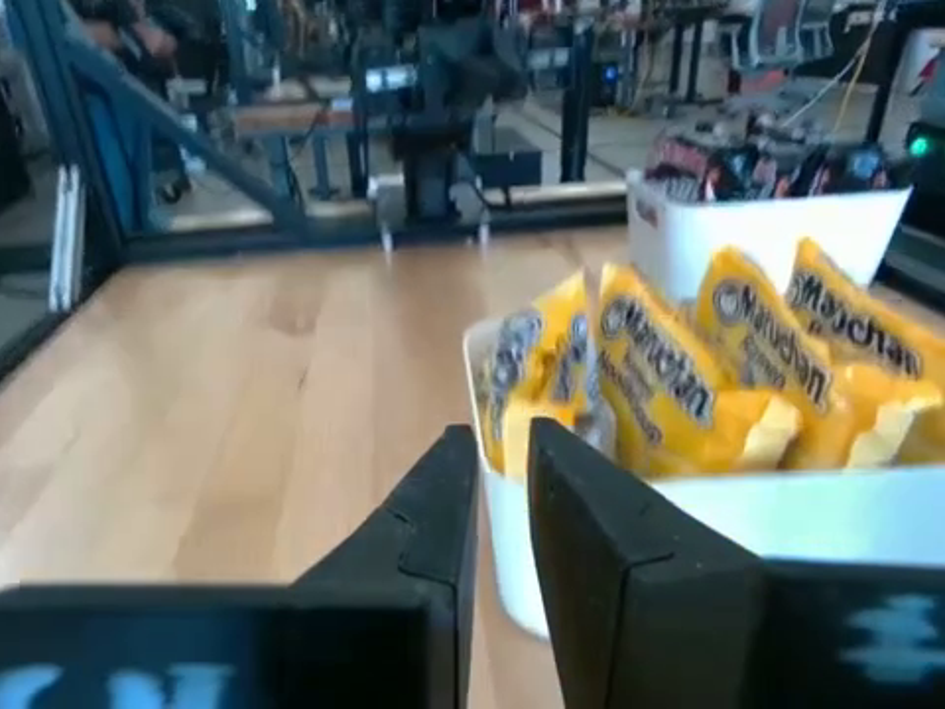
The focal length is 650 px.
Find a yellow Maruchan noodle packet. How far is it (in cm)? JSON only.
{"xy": [697, 426], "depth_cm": 22.9}
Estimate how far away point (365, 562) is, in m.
0.06
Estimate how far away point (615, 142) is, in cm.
420.6
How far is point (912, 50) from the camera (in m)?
3.38
